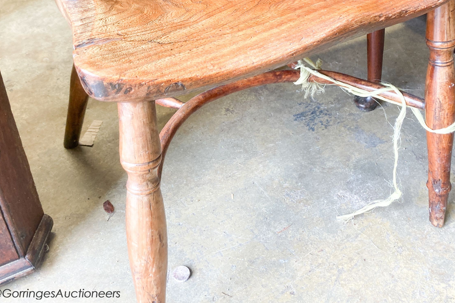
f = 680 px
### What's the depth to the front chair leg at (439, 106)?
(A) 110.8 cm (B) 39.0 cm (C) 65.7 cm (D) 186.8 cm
A

